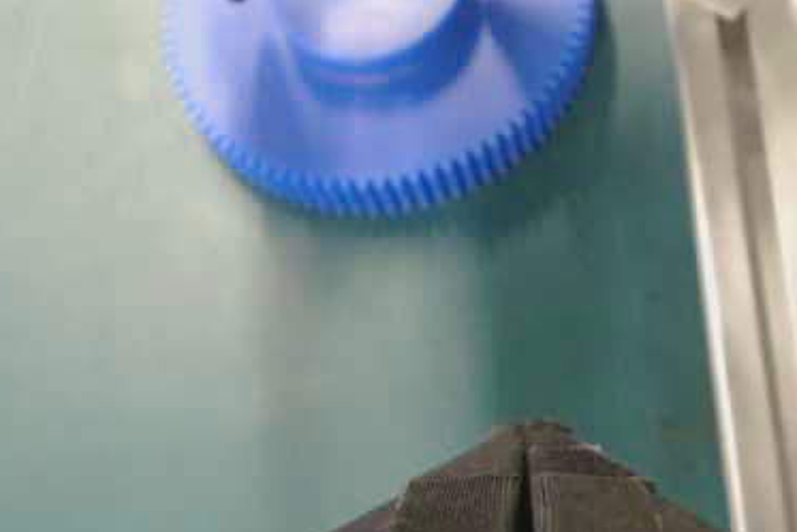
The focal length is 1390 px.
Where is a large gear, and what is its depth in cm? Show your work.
Position in the image: (372, 86)
Edge pixels: (167, 55), (590, 55)
Apparent span = 590 − 167 = 423 px
Physical span ≈ 11.7 cm
Depth = focal length × physical span ÷ apparent span = 1390 × 11.7 ÷ 423 = 38.4 cm
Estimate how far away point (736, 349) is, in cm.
33.1
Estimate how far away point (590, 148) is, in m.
0.372
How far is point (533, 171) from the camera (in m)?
0.372
